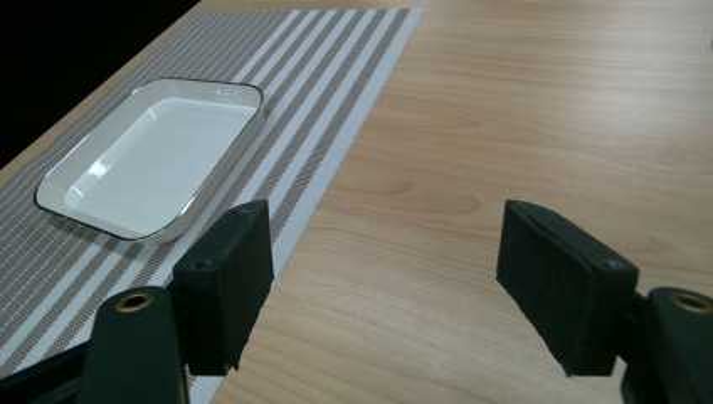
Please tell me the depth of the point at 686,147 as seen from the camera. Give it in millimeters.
197 mm, roughly.
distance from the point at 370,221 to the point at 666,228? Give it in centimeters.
About 14.6 cm apart.
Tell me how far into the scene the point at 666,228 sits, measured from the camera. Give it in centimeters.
Roughly 17.4 cm.
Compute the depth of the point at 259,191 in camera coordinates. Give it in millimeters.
The point at 259,191 sits about 249 mm away.
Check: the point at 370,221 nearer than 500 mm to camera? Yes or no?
yes
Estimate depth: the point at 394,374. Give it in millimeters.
I'd estimate 164 mm.
